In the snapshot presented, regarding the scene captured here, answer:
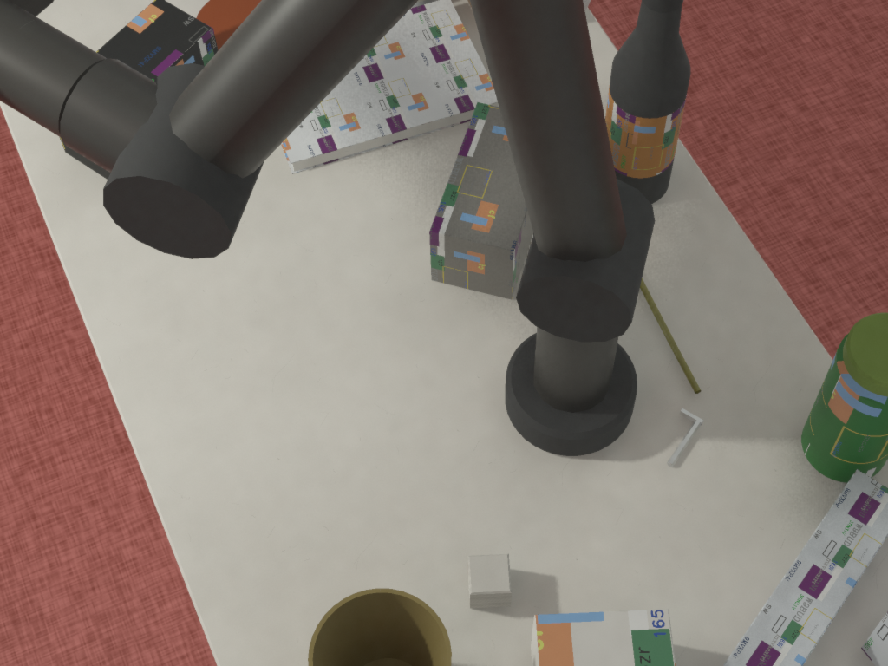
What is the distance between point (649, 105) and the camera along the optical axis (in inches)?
42.77

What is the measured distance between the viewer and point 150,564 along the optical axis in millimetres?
1717

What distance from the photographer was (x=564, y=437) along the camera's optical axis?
105.3 cm

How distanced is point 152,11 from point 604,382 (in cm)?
51.1

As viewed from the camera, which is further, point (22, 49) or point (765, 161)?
point (765, 161)

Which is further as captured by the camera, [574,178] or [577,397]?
[577,397]

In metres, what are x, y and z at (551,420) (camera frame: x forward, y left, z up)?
(1.058, -0.079, -0.064)

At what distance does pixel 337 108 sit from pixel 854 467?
525 mm

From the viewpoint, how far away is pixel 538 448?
108.5 cm

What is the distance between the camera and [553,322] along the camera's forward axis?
0.94 meters

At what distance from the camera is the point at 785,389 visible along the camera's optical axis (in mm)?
1107

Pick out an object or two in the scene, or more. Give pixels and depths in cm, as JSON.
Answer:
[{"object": "hex key", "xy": [687, 436], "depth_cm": 108.2}]

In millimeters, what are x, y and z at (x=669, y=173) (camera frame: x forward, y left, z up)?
(1184, -186, 132)

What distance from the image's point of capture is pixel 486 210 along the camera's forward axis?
111.3 centimetres

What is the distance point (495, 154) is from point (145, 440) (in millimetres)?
352

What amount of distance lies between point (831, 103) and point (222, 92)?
1.49 m

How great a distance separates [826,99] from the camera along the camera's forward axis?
2068 mm

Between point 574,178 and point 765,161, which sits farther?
point 765,161
